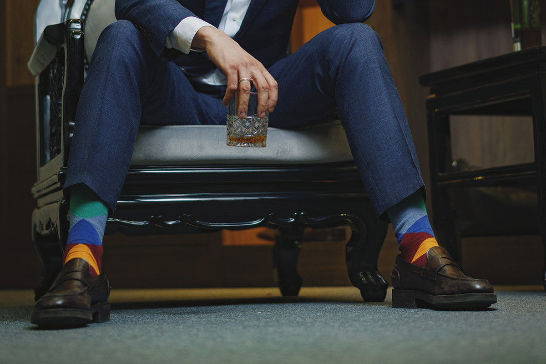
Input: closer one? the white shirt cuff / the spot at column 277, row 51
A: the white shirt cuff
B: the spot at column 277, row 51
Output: A
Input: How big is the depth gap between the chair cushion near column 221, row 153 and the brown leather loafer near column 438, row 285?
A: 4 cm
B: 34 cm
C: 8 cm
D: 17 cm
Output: B
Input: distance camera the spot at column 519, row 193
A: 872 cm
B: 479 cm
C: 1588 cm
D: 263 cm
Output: D
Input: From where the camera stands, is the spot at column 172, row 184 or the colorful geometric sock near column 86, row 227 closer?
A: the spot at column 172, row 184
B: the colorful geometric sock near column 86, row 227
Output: B
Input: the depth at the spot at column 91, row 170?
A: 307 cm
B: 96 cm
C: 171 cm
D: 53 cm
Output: C
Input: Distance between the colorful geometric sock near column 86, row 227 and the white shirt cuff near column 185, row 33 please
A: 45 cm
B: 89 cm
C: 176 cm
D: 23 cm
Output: A
